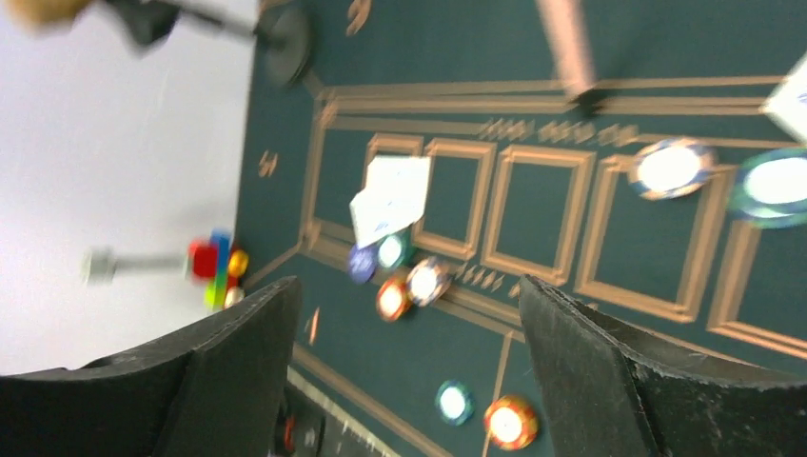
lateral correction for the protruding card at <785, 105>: right
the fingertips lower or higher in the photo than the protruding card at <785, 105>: lower
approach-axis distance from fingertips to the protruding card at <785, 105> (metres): 0.14
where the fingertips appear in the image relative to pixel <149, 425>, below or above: above
